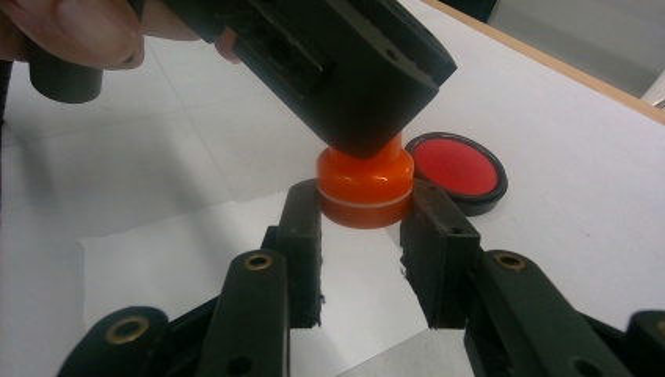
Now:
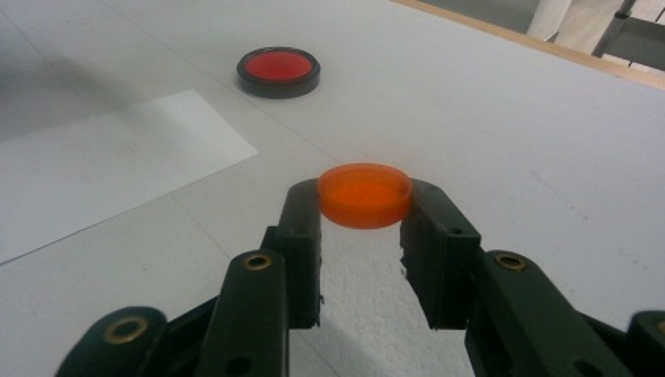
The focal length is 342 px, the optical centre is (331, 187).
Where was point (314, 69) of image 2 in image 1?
[501, 184]
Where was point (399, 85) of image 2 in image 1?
[604, 218]
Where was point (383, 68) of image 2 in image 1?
[574, 182]
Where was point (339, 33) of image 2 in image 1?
[506, 113]
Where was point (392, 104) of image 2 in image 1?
[605, 253]
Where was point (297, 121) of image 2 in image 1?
hidden
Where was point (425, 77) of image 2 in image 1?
[636, 209]
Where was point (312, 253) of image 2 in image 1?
on the gripper
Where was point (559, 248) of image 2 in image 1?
out of view
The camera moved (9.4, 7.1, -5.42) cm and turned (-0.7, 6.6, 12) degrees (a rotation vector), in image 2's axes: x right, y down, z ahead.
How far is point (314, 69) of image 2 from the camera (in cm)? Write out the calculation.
In image 1: (501, 184)
Lens distortion: small
With the camera's turn undone = (501, 184) rotated by (0.7, -6.6, -12) degrees = (450, 150)
Parallax in x = 450 − 314 = 136 px
Pixels from centre = 450 − 331 = 119 px
Depth = (focal length × move right − pixels from centre × move ahead) / parallax = (342 × 9.4 − 119 × (-5.42)) / 136 = (3214.8 − (-644.98)) / 136 = 3859.78 / 136 = 28.4 cm
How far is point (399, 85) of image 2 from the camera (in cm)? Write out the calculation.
In image 1: (604, 218)
Lens distortion: small
With the camera's turn undone = (604, 218) rotated by (0.7, -6.6, -12) degrees = (545, 163)
Parallax in x = 545 − 399 = 146 px
Pixels from centre = 545 − 331 = 214 px
Depth = (focal length × move right − pixels from centre × move ahead) / parallax = (342 × 9.4 − 214 × (-5.42)) / 146 = (3214.8 − (-1159.88)) / 146 = 4374.68 / 146 = 30.0 cm
